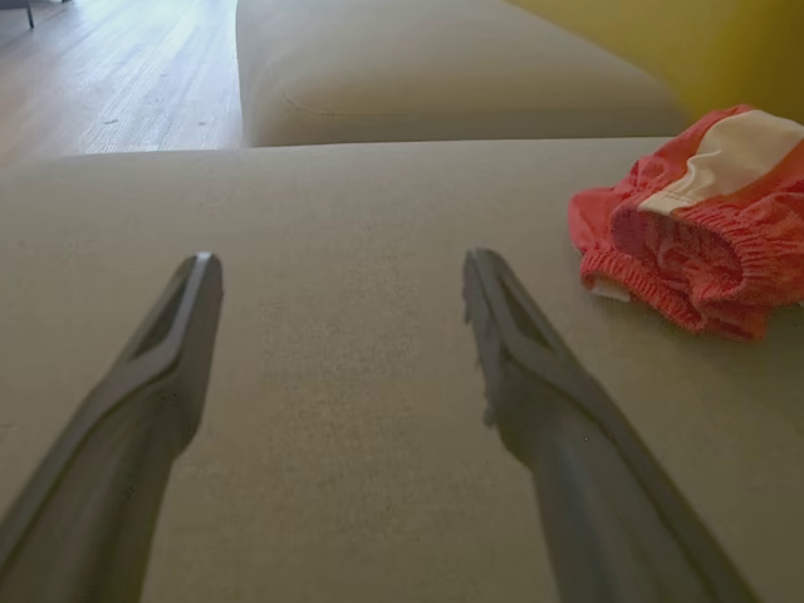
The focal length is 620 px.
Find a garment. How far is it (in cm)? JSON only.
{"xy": [744, 229], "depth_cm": 27.5}
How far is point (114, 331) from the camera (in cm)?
30.5
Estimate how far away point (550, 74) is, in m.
0.81
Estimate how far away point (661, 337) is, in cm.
30.4
